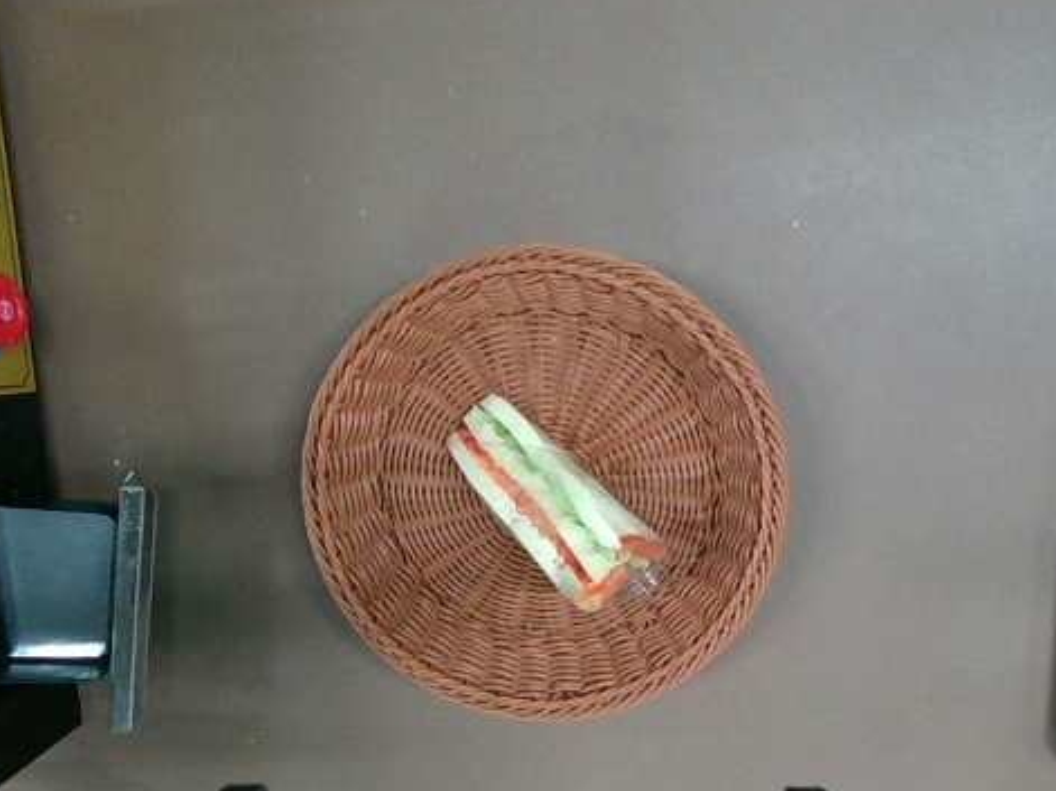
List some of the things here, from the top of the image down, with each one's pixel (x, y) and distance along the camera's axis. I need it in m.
1. brown wicker basket: [622, 366], 0.543 m
2. wrapped sandwich: [588, 543], 0.464 m

